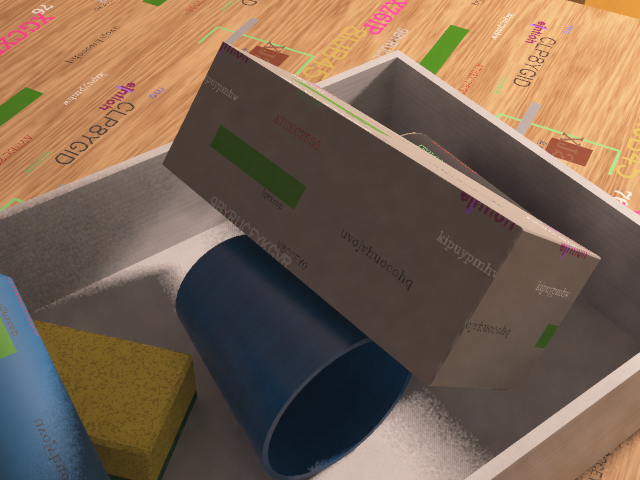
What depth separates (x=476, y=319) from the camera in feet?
1.124

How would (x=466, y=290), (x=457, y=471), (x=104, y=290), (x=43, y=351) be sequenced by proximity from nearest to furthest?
(x=466, y=290)
(x=43, y=351)
(x=457, y=471)
(x=104, y=290)

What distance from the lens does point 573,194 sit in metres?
0.487

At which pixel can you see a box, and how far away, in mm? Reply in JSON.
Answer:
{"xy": [379, 225], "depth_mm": 372}

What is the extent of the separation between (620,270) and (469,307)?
0.178 m

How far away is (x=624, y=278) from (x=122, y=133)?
0.351 metres

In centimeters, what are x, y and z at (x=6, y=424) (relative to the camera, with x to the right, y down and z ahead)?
(-11.9, 7.0, 33.5)

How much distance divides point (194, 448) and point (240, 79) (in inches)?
7.29

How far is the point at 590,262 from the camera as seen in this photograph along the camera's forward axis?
0.386 metres

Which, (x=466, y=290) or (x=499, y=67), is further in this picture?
(x=499, y=67)

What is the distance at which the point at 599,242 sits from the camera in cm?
48.6

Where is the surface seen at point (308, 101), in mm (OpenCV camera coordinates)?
(-5, -64, 408)

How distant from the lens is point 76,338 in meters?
0.441

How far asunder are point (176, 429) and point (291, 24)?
0.410m

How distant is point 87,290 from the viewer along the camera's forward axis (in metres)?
0.511

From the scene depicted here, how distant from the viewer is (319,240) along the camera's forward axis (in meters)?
0.391

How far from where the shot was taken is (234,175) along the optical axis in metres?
0.431

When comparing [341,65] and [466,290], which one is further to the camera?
[341,65]
